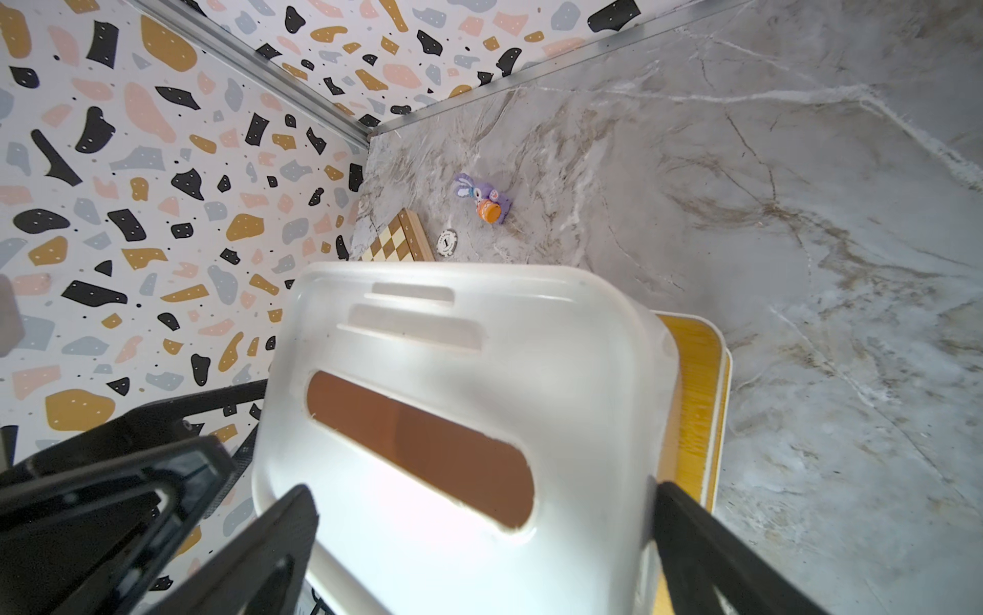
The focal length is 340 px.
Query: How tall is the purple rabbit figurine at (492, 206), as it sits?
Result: roughly 3.9 cm
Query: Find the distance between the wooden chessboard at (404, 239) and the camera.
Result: roughly 53.9 cm
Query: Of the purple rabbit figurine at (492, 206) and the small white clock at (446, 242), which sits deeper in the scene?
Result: the small white clock
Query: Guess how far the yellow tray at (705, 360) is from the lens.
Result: roughly 14.7 cm
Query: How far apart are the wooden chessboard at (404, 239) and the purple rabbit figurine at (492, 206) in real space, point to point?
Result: roughly 17.0 cm
